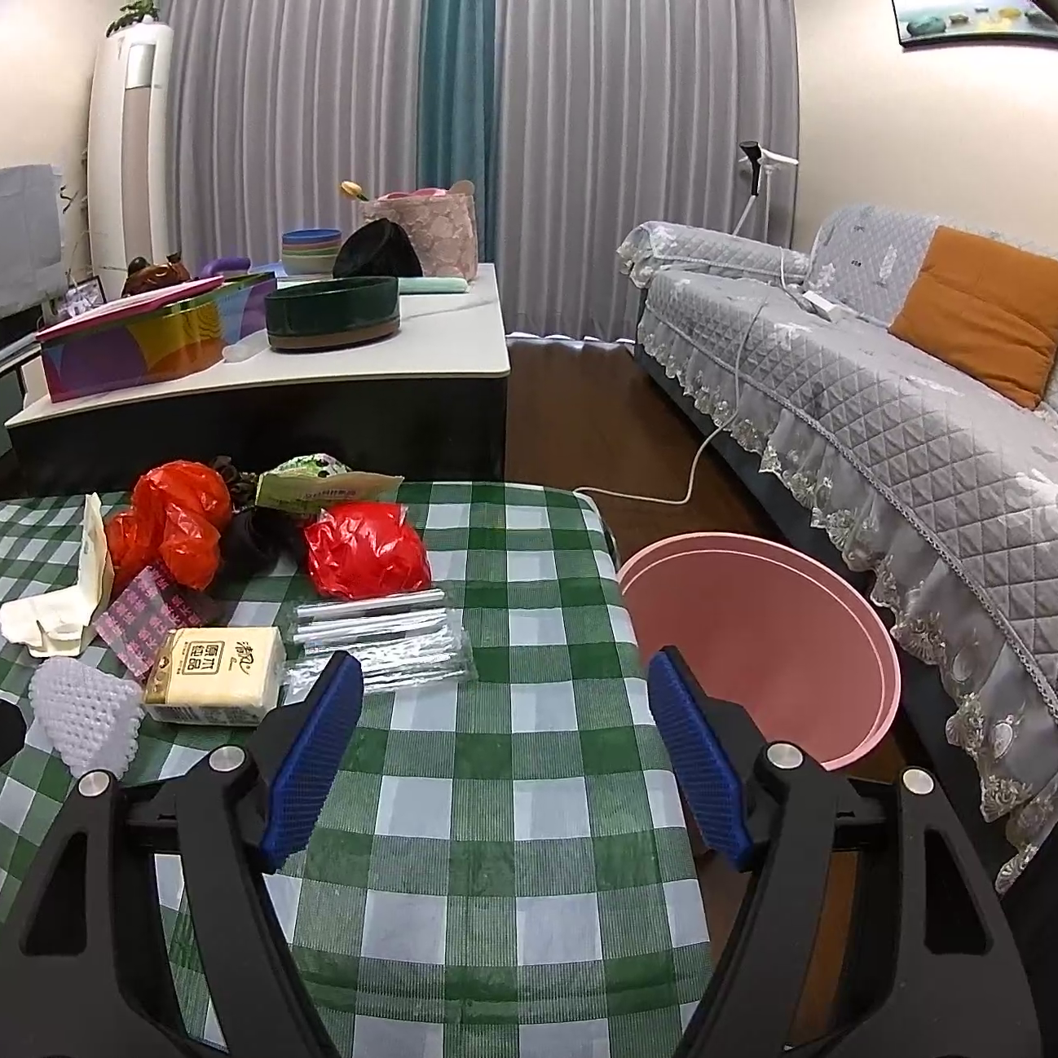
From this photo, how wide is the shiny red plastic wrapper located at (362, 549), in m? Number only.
0.07

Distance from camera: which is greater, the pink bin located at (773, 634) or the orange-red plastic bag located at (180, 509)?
pink bin

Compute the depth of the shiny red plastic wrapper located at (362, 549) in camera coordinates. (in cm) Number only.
30

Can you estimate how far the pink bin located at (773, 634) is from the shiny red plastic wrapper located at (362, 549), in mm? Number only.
391

